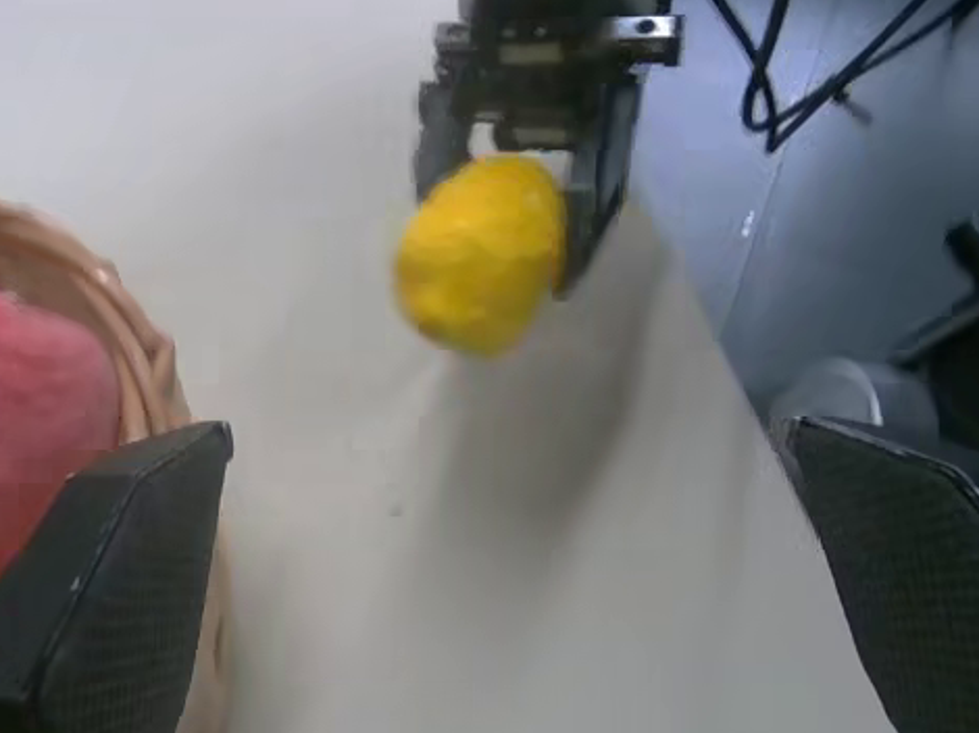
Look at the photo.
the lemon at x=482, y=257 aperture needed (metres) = 0.043
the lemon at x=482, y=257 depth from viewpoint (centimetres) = 21.0
